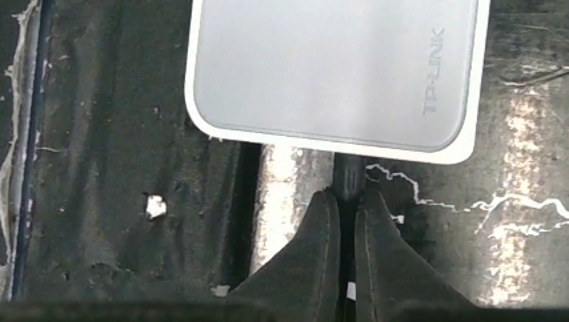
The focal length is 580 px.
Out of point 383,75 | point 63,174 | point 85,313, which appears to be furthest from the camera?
point 63,174

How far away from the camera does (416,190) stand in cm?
15.4

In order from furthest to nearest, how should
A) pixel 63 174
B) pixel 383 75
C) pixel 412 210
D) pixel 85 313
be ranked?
pixel 63 174
pixel 412 210
pixel 383 75
pixel 85 313

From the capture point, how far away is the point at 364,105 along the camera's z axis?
130 millimetres

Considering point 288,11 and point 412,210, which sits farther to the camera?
point 412,210

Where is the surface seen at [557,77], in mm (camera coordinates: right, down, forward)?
(72, -22, 144)

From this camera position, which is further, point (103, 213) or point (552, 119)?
point (103, 213)

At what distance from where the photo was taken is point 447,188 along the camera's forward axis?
0.152 metres

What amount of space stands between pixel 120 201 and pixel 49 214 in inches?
0.84

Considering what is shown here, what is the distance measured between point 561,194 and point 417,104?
5.2 cm

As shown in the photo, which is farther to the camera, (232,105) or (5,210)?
(5,210)

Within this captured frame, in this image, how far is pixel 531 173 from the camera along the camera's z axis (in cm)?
14.7

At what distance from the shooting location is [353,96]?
0.130 m

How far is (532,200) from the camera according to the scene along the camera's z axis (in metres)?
0.148

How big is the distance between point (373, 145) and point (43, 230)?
103 mm

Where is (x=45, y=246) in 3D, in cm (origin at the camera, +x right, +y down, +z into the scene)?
(-6.8, 2.4, 17.7)

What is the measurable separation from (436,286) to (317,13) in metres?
0.072

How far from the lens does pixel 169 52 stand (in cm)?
16.8

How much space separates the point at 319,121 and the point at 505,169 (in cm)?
5.4

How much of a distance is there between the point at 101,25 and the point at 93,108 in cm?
2.4

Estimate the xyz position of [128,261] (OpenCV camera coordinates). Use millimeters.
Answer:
(-44, 28, 174)

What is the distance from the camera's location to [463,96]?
12.5 cm

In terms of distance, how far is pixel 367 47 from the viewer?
129 millimetres
